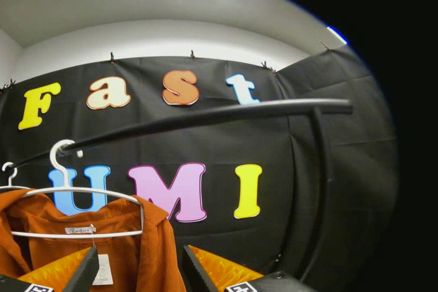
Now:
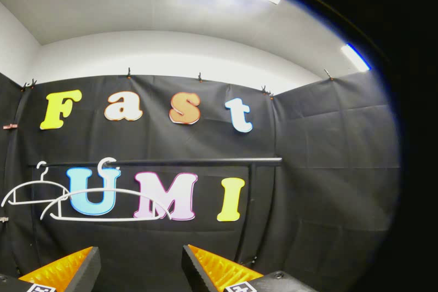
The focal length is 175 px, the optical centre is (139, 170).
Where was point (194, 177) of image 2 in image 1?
[201, 168]
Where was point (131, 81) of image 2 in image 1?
[115, 66]
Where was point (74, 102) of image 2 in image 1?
[53, 95]
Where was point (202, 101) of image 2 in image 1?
[199, 79]
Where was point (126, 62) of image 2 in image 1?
[109, 50]
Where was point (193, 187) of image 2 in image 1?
[201, 179]
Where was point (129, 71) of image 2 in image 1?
[112, 56]
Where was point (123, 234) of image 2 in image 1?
hidden
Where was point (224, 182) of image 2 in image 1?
[238, 170]
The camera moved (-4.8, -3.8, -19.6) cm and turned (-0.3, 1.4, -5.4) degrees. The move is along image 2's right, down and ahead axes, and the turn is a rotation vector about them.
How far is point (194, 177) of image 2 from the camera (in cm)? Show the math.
Same point in image 1: (201, 168)
Lens distortion: small
Without the rotation = (201, 168) rotated by (0.3, -1.4, 5.4) degrees = (196, 173)
Shift in y = 173 - 177 = -4 px, too small to triangulate
Depth by eye: about 99.1 cm
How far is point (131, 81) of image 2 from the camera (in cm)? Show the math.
Same point in image 1: (115, 66)
Lens distortion: too large to triangulate
Depth by eye: about 111.8 cm
